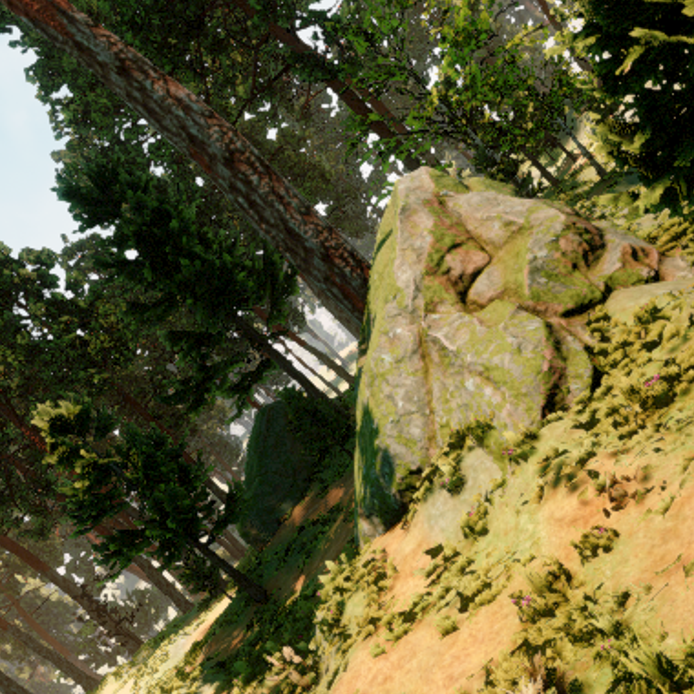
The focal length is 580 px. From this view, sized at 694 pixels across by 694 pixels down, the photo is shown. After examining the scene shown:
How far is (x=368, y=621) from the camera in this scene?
814 centimetres

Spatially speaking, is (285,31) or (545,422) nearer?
(545,422)

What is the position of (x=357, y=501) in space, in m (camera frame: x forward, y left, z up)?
(12.04, -0.22, -3.29)

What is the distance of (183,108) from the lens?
53.4 feet

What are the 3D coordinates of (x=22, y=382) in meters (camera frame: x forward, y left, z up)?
(32.88, 18.03, -2.13)

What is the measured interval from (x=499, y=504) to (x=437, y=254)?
5.45 m

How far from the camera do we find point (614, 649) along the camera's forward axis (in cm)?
393

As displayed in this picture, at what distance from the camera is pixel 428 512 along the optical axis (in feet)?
29.1

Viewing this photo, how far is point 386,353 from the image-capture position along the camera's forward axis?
1128cm

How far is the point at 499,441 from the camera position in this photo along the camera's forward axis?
8.07 metres

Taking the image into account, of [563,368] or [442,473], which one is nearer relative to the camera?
[563,368]

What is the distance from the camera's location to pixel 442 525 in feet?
27.6

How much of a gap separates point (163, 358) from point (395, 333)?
48695 millimetres

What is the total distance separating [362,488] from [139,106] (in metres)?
12.0

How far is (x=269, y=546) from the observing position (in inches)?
779

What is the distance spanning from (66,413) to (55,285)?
19.1 m

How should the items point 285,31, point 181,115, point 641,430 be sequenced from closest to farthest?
point 641,430 → point 181,115 → point 285,31

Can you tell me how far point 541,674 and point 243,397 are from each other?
65.6 feet

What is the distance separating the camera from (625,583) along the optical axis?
4.77 metres

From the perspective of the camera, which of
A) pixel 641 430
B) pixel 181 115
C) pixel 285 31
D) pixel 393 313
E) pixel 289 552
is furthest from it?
pixel 285 31

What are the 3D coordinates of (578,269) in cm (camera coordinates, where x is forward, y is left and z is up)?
(985, -386, 125)

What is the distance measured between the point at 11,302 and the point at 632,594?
35.3m

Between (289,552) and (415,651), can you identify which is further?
(289,552)
